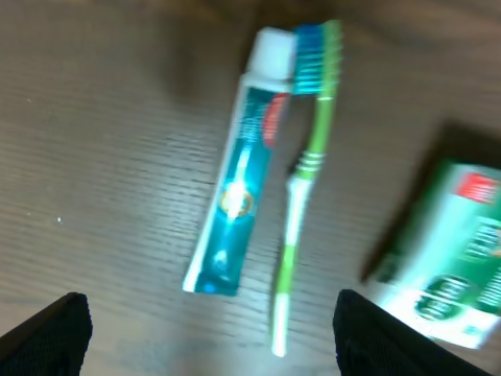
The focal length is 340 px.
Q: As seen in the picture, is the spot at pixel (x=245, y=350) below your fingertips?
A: yes
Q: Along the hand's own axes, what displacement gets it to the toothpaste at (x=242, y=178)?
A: 2.0 centimeters to the right, 0.6 centimeters up, 7.6 centimeters forward
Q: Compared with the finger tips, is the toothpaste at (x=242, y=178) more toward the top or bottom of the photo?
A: top
